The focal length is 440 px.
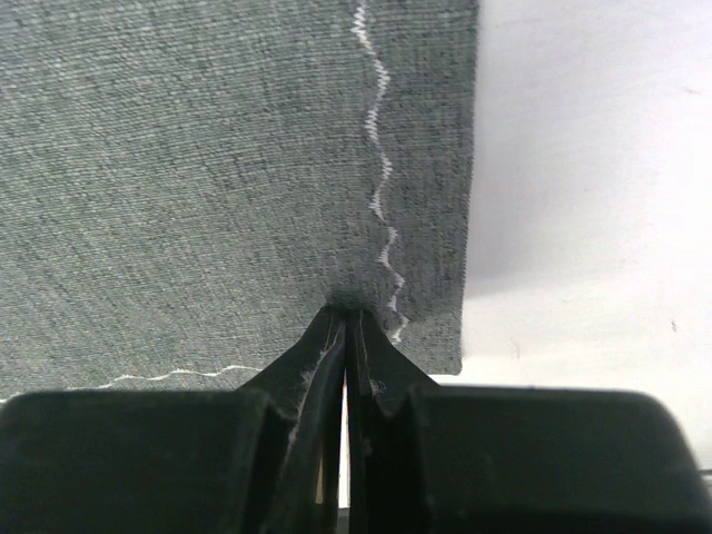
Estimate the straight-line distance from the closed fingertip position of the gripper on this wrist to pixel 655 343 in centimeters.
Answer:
11.2

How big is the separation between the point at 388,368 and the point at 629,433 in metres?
0.061

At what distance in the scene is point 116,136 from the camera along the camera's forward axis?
106 millimetres

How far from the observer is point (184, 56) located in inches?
3.72

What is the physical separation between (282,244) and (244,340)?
0.045 metres

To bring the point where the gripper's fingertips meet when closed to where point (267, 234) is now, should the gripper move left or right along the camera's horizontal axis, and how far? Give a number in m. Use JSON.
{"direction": "left", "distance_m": 0.021}

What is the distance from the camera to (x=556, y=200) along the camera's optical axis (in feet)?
0.378

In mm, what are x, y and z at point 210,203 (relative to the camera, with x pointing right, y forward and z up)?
(-38, 115, 16)

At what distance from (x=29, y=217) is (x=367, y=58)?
4.00 inches

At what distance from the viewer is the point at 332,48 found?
0.308 feet

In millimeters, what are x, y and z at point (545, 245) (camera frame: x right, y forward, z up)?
(55, 125, 5)

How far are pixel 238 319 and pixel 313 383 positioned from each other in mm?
67

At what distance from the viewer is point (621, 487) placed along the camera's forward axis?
29 mm

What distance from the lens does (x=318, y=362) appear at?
94mm

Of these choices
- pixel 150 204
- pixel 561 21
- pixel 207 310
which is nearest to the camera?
pixel 561 21

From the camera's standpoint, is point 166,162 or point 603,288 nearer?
point 166,162

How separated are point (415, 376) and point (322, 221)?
0.049 meters

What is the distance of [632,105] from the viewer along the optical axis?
4.00 inches

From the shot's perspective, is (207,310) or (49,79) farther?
(207,310)

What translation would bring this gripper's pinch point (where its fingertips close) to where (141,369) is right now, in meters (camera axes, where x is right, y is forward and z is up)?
(-0.074, 0.008, -0.020)

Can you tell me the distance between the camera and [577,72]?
3.88 inches

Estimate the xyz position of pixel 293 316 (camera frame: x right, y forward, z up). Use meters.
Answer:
(-0.019, 0.139, -0.017)

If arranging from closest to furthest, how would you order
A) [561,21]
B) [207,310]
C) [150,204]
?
[561,21] → [150,204] → [207,310]

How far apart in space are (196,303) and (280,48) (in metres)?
0.082

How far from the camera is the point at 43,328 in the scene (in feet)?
0.469

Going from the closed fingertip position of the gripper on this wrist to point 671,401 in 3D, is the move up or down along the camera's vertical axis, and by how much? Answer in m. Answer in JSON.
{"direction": "down", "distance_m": 0.039}

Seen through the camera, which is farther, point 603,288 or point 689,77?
point 603,288
